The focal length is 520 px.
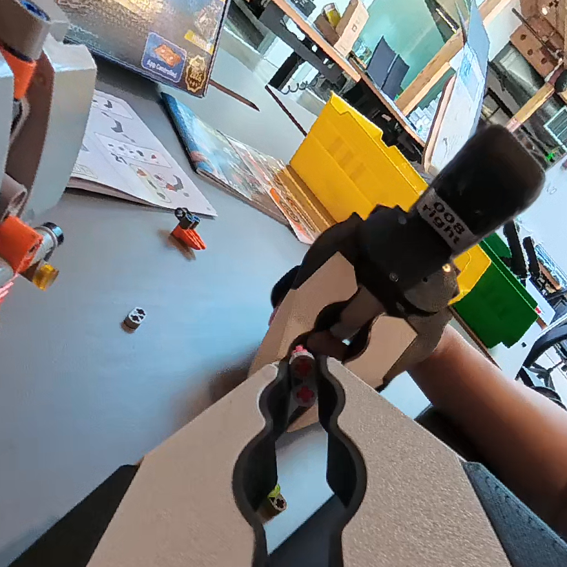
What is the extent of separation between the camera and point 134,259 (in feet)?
1.054

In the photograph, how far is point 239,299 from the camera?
0.377 m

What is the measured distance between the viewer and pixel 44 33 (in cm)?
12.2

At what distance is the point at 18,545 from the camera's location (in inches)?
5.94

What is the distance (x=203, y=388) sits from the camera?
10.75 inches

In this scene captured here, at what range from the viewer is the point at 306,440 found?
304 mm

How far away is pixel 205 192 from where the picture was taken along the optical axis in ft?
1.580

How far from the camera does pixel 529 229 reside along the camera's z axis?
145.26 inches

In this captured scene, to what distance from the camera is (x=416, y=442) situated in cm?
9.6
